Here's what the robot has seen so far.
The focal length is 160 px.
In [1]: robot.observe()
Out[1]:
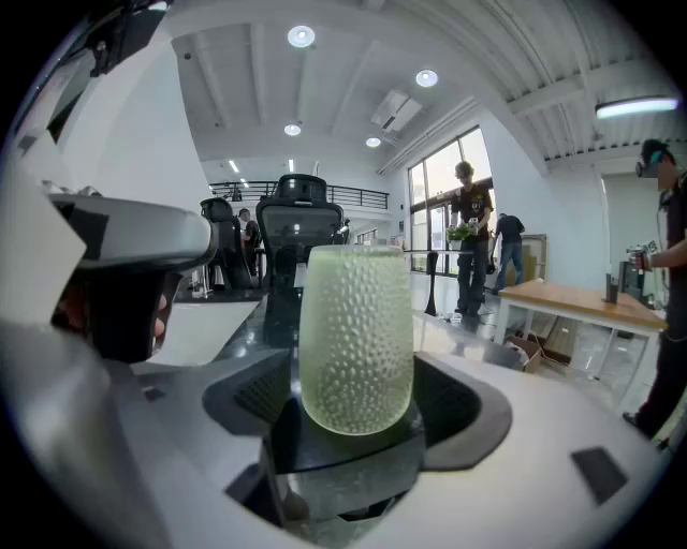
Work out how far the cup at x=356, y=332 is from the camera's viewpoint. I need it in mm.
70 mm
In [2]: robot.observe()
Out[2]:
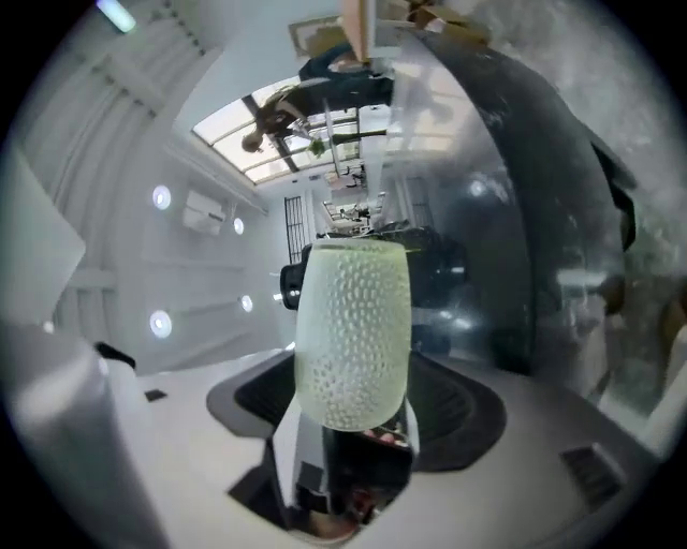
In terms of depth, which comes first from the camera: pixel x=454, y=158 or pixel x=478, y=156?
pixel x=478, y=156
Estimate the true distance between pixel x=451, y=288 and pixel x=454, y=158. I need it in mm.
133 mm
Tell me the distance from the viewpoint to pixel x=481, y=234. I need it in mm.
108 mm
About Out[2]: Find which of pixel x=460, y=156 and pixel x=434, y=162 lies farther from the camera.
pixel x=434, y=162
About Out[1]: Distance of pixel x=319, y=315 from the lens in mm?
76 mm
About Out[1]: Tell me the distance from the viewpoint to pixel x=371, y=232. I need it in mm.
6023 mm
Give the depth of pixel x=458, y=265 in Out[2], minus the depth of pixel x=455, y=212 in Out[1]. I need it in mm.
-1389 mm
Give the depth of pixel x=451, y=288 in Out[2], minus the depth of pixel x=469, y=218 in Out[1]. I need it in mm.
-1209 mm
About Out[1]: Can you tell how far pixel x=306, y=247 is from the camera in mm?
935 mm
